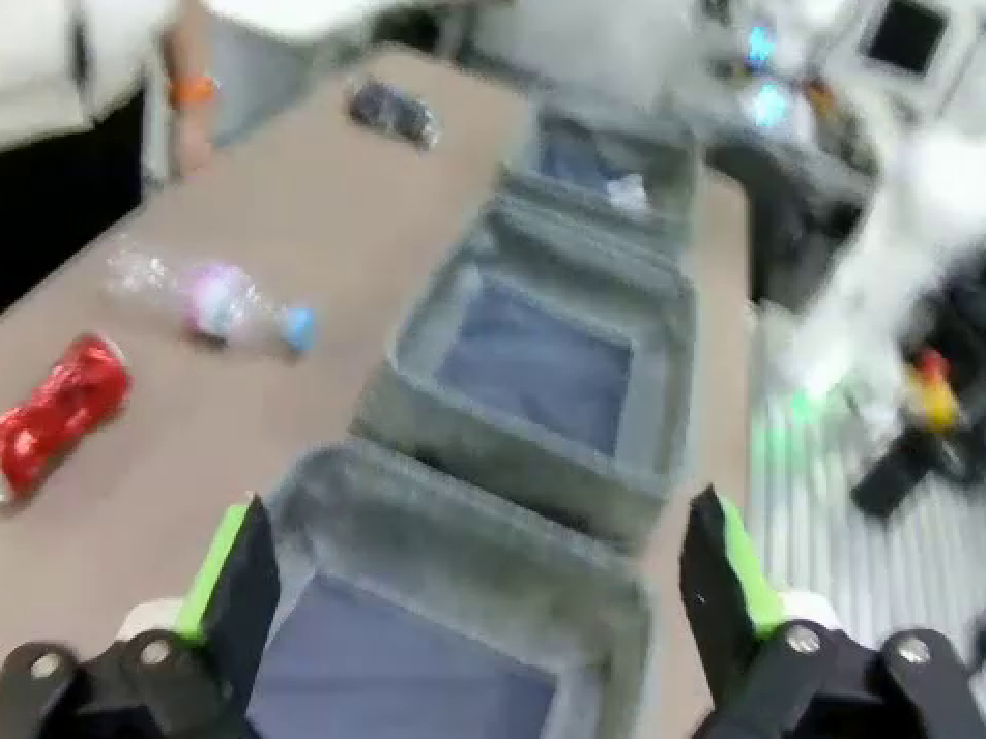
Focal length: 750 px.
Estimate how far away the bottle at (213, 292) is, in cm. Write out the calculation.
Real size ≈ 5.6 cm
Edge pixels: (199, 332), (225, 262)
Size in the image = √((225 - 199)² + (332 - 262)²) = 75 px
Depth = focal length × real size / size in the image = 750 × 5.6 / 75 = 56.0 cm
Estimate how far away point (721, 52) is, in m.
2.391
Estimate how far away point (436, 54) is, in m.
3.254
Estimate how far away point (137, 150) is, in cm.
79.6
